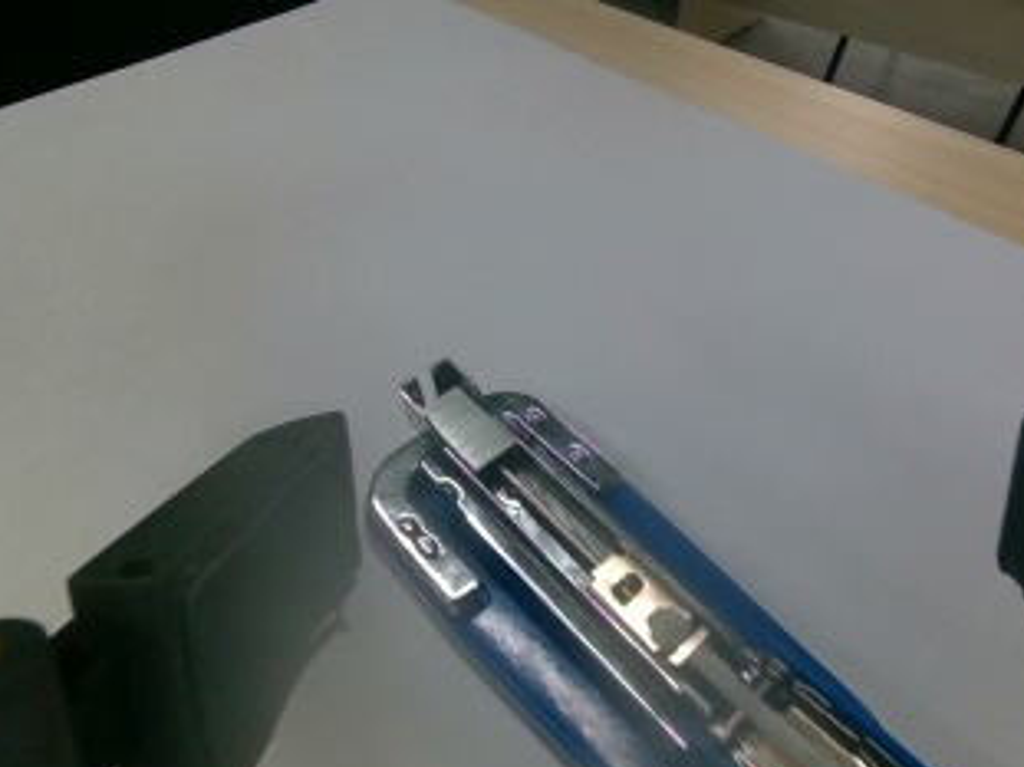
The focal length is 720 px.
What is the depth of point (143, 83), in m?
0.371
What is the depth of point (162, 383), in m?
0.228
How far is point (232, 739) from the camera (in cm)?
6.3
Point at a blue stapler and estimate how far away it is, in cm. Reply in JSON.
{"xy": [676, 699], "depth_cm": 13.1}
